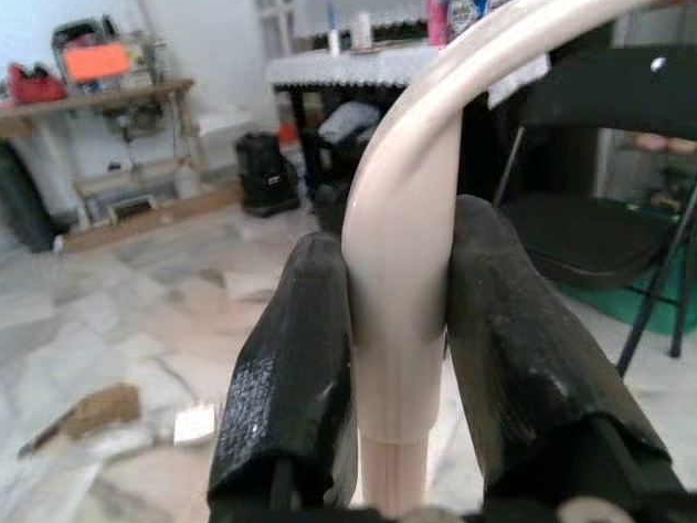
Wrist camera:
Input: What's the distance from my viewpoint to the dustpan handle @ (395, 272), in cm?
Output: Looks like 7.9 cm.
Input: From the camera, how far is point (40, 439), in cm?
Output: Depth: 115.1 cm.
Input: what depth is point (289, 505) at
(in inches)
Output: Estimated at 2.6 in.
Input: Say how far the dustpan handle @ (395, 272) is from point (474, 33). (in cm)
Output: Approximately 3.9 cm.
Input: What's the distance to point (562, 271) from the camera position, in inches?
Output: The depth is 33.4 in.
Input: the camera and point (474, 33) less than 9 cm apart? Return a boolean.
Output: True
